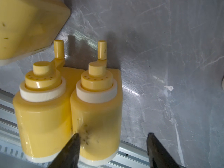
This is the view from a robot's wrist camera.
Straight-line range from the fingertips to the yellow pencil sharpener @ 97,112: 0.03 m.
